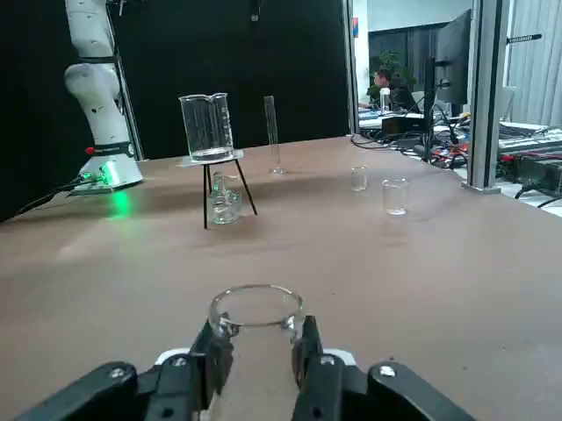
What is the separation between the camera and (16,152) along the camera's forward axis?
3.202 feet

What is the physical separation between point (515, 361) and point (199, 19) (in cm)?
178.2

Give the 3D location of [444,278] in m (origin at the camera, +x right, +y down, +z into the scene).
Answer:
(0.194, 0.080, 0.404)

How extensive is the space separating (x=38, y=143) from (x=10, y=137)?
0.10m

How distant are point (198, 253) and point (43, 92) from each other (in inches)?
38.14

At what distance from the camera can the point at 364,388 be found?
0.332 ft

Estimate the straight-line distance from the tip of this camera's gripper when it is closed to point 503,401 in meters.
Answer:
0.21

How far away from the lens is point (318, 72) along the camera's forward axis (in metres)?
1.70

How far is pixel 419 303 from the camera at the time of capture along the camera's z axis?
0.36 metres

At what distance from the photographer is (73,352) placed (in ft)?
1.15

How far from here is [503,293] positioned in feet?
1.19

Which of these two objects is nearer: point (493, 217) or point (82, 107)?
point (493, 217)

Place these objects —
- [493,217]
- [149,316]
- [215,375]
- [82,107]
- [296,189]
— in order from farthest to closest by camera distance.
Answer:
[82,107] → [296,189] → [493,217] → [149,316] → [215,375]

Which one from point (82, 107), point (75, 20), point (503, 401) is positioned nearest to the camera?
point (503, 401)

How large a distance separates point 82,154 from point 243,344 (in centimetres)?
137.8

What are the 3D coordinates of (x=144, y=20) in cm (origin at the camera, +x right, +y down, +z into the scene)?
(-65.2, -90.7, 159.6)

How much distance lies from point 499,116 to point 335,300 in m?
0.53

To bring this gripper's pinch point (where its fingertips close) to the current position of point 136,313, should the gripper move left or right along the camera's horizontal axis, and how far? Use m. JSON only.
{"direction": "left", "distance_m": 0.167}

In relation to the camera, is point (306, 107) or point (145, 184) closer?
point (145, 184)

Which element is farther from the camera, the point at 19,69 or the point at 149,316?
the point at 19,69

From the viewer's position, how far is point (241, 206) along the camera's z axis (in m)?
0.79

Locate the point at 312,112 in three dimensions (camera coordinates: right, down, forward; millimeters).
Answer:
(157, -519, 1776)

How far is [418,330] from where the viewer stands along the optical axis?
32.5cm

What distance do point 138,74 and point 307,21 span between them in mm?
872

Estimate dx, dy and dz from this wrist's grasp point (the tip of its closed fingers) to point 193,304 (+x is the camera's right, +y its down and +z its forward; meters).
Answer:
(-0.099, 0.059, 0.257)

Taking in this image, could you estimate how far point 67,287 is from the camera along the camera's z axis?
0.49 metres

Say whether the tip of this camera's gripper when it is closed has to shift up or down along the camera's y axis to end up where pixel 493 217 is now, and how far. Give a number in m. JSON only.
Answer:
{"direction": "up", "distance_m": 0.046}
